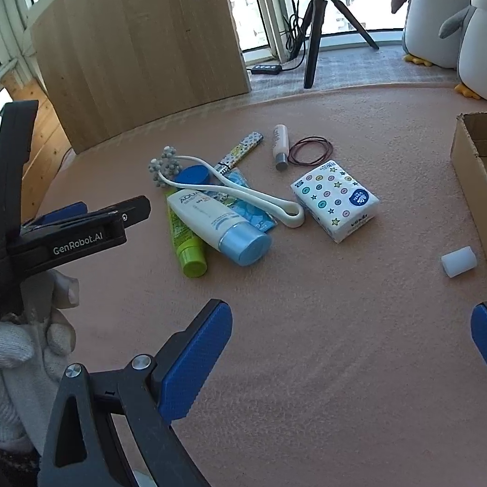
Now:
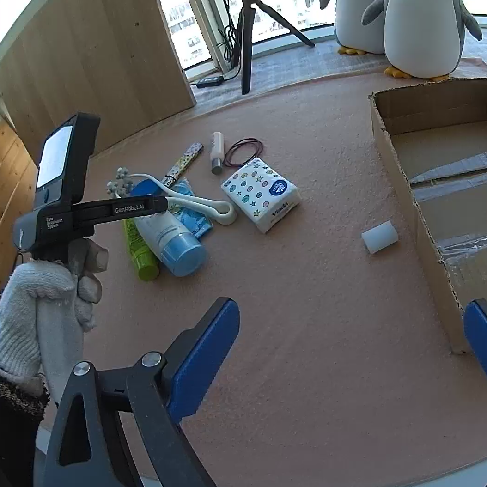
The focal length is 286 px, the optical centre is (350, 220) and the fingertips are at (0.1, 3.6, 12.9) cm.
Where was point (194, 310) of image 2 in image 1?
[251, 316]
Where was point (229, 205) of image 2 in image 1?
[298, 207]
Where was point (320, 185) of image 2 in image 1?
[398, 199]
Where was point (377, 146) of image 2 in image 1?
[454, 166]
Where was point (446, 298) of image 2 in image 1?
out of view
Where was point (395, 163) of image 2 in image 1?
out of view
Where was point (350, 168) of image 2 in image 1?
[427, 186]
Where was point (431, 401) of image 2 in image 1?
out of view
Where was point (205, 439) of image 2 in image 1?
[252, 454]
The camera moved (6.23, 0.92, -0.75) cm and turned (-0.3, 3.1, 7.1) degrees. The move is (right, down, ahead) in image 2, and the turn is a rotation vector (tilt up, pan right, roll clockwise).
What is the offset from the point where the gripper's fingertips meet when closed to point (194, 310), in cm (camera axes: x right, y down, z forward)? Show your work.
Match in image 1: (251, 316)
Lens distortion: too large to triangulate
Depth by eye ~ 24.2 cm
Right of the camera ~ -15.4 cm
Down from the camera ~ 8.9 cm
From the fingertips = (right, down, depth) - fingertips = (-15.4, 8.9, 24.2) - (0.1, 3.6, 12.9) = (-15.5, 5.3, 11.3) cm
Would the fingertips close on that exact spot? no
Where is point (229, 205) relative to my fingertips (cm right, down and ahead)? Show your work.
Match in image 1: (298, 207)
Lens distortion: too large to triangulate
Depth by eye ~ 28.9 cm
Right of the camera ~ -13.1 cm
Down from the camera ~ -1.5 cm
From the fingertips = (right, down, depth) - fingertips = (-13.1, -1.5, 28.9) - (0.1, 3.6, 12.9) = (-13.2, -5.1, 16.0) cm
Would the fingertips close on that exact spot? no
